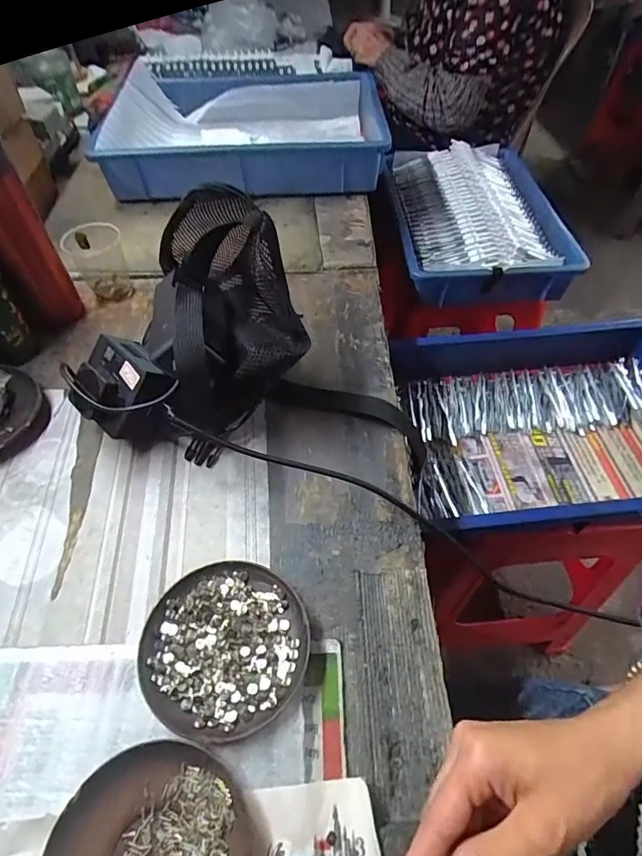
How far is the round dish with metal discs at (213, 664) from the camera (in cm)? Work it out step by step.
Endpoints: (223, 561), (223, 745)
Real size ≈ 13.3 cm
Size in pixels = 745 - 561 = 184 px
Focal length ≈ 470 px
Distance = focal length * real size / size in pixels = 470 * 13.3 / 184 = 34.0 cm
